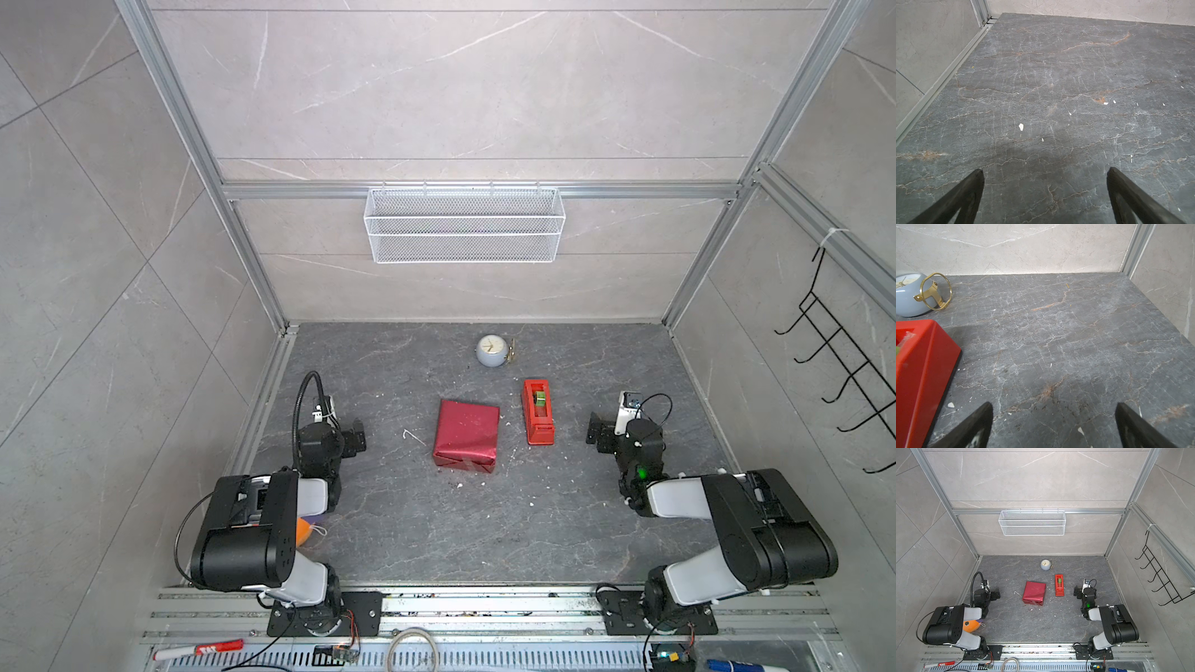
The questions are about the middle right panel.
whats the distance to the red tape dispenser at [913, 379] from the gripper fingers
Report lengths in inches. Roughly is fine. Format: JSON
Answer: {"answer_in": 5}
